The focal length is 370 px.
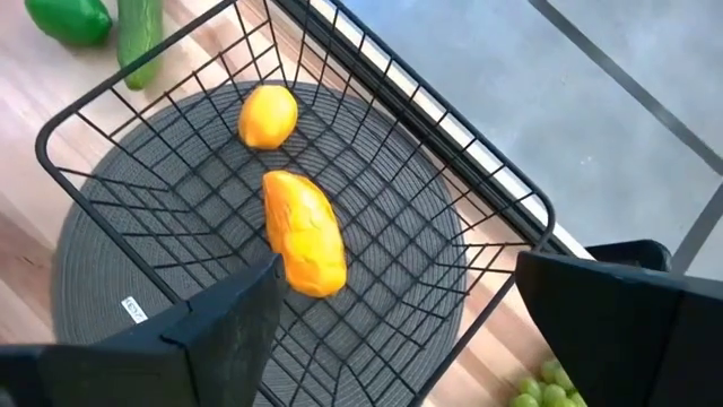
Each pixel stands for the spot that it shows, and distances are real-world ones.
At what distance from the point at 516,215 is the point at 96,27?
1.499 feet

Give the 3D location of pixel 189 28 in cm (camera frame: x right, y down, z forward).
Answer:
(-12.7, -12.4, 25.7)

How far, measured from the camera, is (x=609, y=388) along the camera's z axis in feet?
0.239

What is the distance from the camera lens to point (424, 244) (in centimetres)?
37.4

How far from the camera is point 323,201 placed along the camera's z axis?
0.315 metres

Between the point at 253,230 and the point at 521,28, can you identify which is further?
the point at 521,28

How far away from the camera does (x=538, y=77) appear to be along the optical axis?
5.009 feet

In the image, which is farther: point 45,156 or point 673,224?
point 673,224

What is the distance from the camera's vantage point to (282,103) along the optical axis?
13.52 inches

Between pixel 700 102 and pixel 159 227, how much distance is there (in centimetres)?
215.4

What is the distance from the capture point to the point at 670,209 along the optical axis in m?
1.461

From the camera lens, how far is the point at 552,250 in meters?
0.382

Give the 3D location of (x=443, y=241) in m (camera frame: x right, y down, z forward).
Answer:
(0.076, 0.038, 0.378)

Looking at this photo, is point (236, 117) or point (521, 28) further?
point (521, 28)

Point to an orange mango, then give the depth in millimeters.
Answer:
[305,231], 301 millimeters

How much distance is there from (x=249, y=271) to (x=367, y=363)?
283 mm

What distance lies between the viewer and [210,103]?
379 mm

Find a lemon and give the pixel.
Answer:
(268,117)

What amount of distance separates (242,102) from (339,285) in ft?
0.694
